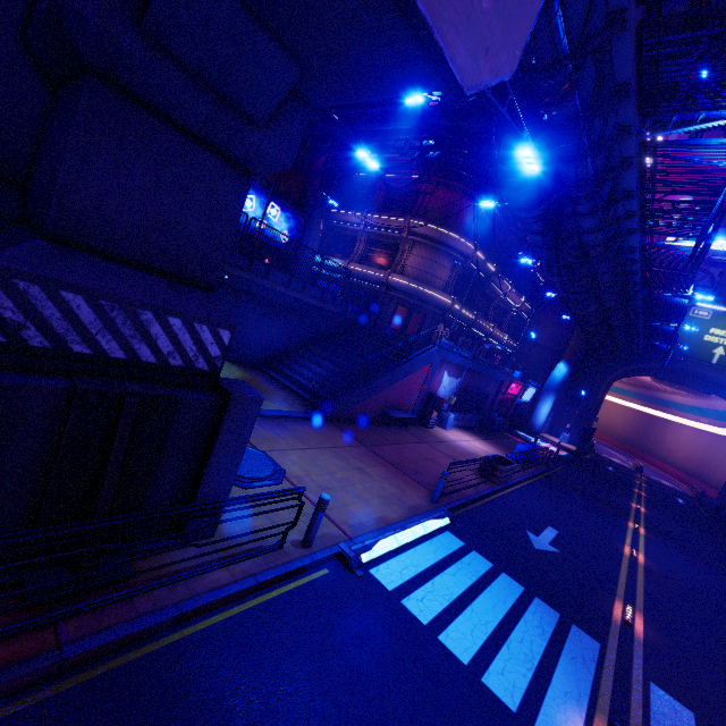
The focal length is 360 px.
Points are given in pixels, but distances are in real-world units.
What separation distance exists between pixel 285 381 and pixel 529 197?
1300 cm

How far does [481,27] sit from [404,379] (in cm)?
1582

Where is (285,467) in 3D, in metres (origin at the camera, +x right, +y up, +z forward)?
(-2.12, -2.86, 9.90)

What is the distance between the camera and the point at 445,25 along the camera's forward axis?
341 cm

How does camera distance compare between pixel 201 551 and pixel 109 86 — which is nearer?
pixel 109 86

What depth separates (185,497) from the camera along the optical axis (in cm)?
587

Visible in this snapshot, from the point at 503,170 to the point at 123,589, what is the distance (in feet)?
36.9

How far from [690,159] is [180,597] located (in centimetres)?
1653

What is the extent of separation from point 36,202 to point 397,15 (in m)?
4.80

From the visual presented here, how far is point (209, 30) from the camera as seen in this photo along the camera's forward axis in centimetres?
407

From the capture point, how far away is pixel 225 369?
55.2ft

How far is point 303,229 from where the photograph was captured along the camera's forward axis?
2636 cm

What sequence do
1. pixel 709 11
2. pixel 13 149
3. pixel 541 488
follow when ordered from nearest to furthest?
pixel 13 149
pixel 709 11
pixel 541 488

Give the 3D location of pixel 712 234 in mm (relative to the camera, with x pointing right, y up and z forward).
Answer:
(11079, 4076, 11492)

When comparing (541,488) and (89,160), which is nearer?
(89,160)

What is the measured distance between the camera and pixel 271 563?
631 cm

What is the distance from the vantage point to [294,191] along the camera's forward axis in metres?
25.6

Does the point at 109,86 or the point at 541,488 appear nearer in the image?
the point at 109,86

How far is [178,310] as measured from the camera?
17.2 feet

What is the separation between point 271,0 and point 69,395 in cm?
484

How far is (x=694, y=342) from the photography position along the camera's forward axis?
3638 centimetres

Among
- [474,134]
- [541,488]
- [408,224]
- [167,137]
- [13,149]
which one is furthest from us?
[408,224]

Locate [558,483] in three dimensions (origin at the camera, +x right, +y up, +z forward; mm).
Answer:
(11438, -7062, 21219)
